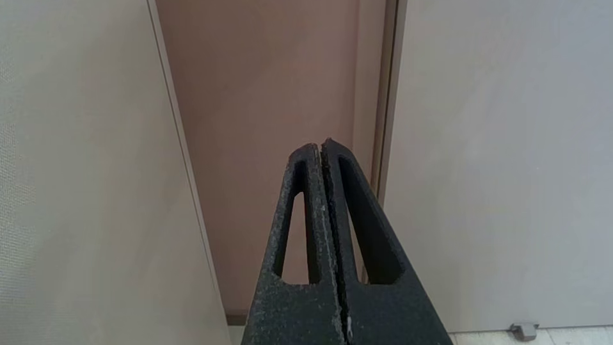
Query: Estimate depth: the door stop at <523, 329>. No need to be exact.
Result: roughly 86cm
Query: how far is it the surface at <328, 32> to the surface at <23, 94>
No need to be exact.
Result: roughly 42cm
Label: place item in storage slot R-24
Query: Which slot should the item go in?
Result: Slot R-24
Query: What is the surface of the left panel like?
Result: Pale with a fine-grained texture
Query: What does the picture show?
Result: A black two-fingered gripper points toward a brownish-pink door or panel between two pale panels, with a small grey fitting near the floor at the lower right.
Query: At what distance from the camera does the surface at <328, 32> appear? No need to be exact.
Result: roughly 59cm
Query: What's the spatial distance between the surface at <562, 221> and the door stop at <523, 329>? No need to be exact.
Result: roughly 28cm
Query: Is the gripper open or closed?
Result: The gripper is closed.
